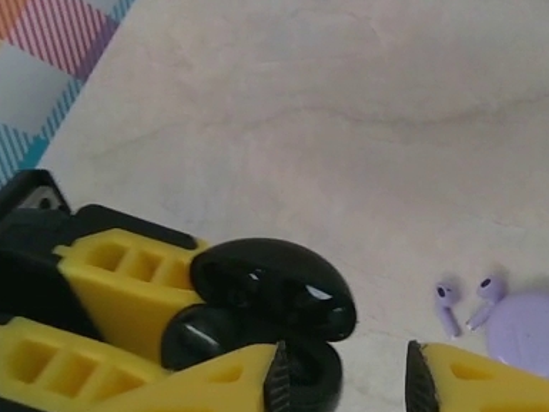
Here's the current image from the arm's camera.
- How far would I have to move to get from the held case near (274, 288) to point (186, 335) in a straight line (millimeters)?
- 25 mm
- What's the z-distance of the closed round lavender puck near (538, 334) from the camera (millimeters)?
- 277 mm
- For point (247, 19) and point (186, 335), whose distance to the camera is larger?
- point (247, 19)
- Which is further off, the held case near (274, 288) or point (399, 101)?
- point (399, 101)
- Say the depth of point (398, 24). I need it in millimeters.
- 411 mm
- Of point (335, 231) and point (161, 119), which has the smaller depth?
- point (335, 231)
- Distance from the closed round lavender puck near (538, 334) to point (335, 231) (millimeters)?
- 155 mm
